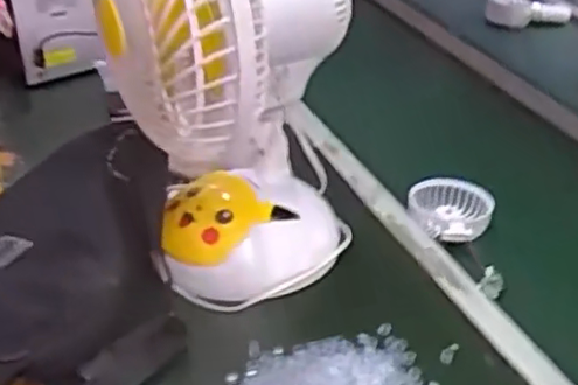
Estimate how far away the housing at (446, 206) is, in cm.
83.8
